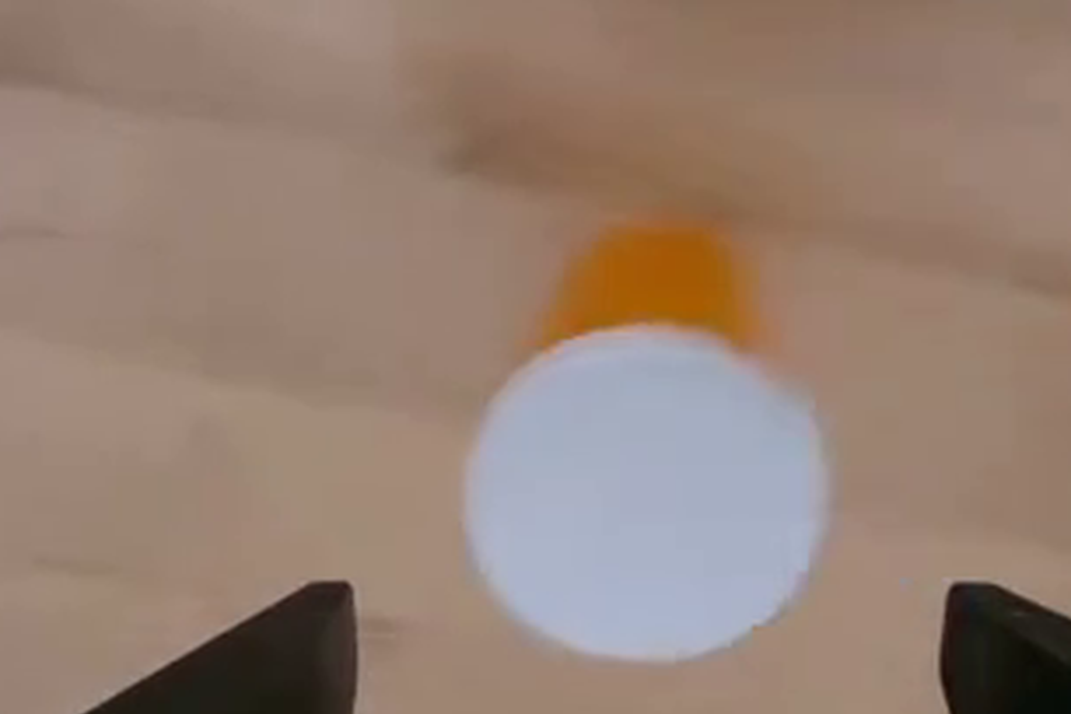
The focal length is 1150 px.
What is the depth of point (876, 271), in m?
0.194
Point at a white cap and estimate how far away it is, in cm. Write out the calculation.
Pixel: (645, 491)
Opposite edges: (467, 493), (824, 493)
Size in the image = 824 - 467 = 357 px
Real size: about 4.4 cm
Depth = focal length * real size / size in the image = 1150 * 4.4 / 357 = 14.2 cm
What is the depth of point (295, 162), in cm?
19.6
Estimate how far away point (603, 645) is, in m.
0.149
